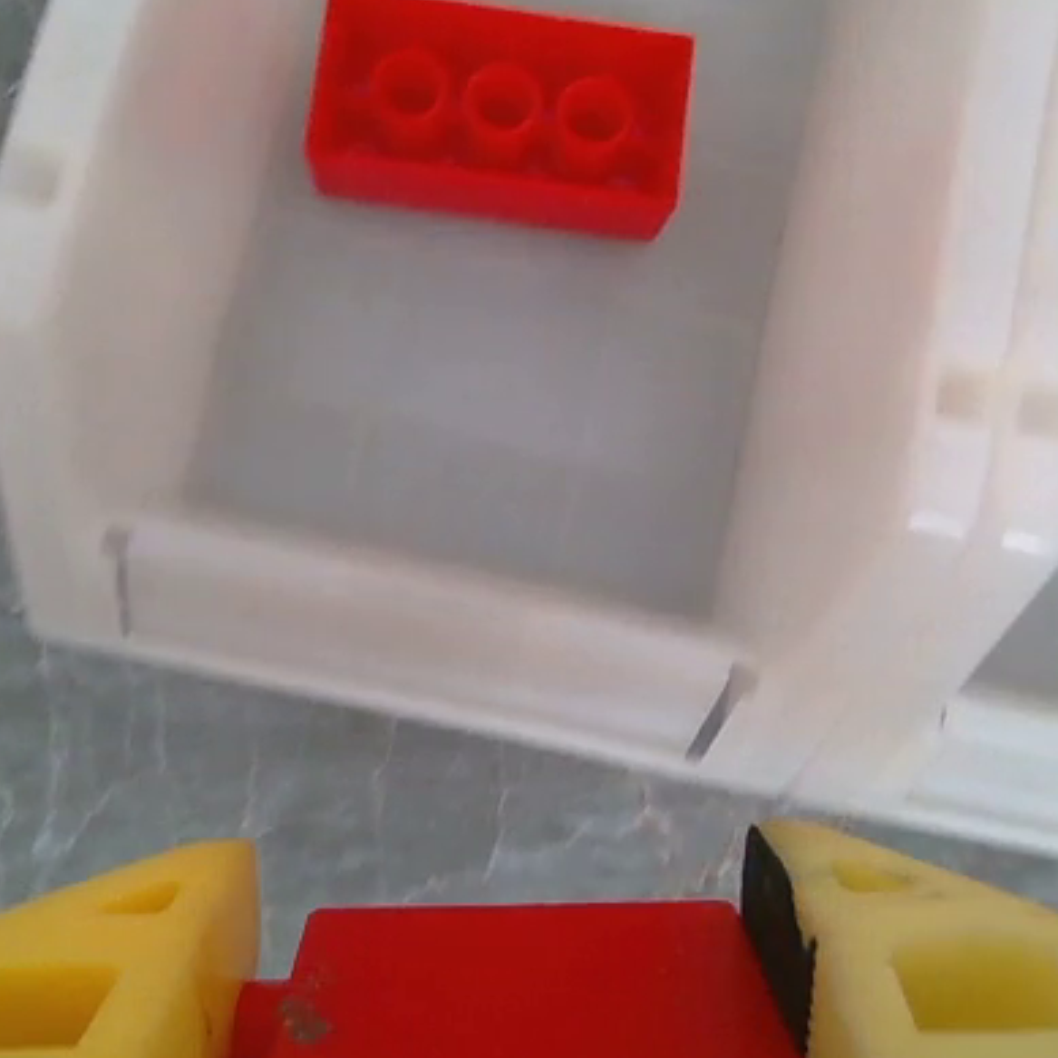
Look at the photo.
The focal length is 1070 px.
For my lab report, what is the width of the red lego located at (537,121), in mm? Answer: 35 mm
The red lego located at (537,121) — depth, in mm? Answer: 184 mm
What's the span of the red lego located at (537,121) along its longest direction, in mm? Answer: 63 mm
